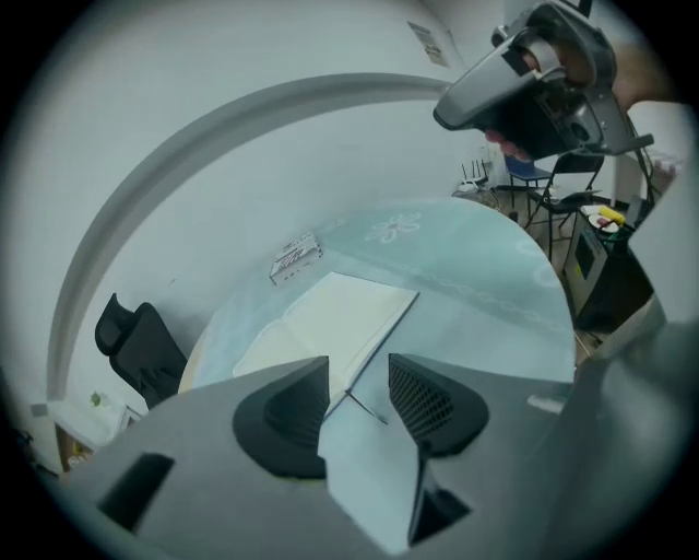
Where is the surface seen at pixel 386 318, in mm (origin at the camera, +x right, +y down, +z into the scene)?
(45, 55, 213)

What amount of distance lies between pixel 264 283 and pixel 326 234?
0.994ft

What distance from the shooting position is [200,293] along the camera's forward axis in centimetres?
69.5

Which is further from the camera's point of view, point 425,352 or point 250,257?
point 250,257

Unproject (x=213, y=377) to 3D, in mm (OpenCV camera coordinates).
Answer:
(-314, 228, 274)

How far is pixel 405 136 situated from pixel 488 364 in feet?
5.16

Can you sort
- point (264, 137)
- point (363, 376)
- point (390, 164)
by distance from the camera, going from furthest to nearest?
1. point (390, 164)
2. point (264, 137)
3. point (363, 376)

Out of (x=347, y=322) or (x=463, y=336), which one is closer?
(x=463, y=336)

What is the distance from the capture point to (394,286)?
25.4cm

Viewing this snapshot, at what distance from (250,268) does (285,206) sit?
388 mm

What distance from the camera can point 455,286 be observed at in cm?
19.7

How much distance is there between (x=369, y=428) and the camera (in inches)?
4.70

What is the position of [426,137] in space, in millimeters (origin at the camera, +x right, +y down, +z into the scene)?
(680, -1285, 1157)

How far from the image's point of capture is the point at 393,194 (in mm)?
1151

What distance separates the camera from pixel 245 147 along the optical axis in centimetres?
61.5

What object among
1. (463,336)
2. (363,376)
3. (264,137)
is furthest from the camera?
(264,137)

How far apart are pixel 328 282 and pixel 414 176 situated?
133.6 centimetres

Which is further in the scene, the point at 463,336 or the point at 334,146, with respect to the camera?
the point at 334,146

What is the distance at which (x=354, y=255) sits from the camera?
398 millimetres

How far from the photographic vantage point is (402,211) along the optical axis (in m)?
0.48

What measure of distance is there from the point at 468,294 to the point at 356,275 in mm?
202

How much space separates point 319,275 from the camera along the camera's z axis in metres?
0.40

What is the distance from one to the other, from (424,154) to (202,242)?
1746 mm
